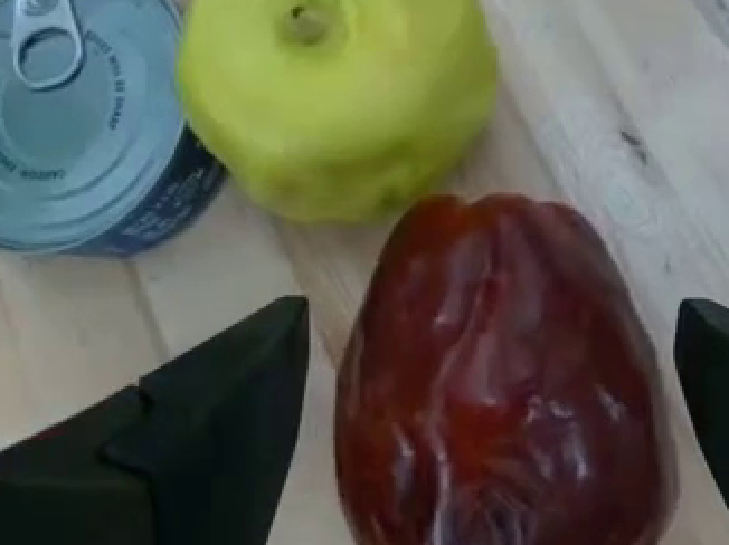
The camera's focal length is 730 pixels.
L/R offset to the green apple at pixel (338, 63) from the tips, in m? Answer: left: 0.029 m
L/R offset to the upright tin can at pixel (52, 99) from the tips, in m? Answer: left: 0.114 m
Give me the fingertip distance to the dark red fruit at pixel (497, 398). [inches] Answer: 0.8 in
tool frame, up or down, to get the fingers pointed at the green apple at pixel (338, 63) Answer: up
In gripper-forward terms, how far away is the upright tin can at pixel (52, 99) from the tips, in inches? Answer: 4.0 in
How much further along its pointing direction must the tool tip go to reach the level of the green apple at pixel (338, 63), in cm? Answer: 5.5 cm
